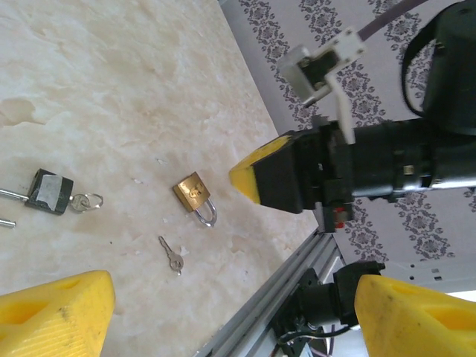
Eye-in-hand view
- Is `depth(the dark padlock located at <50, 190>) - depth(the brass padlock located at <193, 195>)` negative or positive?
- Negative.
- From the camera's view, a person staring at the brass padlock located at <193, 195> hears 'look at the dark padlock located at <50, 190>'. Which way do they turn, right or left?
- Left.
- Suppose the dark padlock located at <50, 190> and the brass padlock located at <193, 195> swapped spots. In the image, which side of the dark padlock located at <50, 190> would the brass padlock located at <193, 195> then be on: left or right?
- Left.
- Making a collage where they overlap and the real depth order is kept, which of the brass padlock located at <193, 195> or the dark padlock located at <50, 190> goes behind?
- The brass padlock.
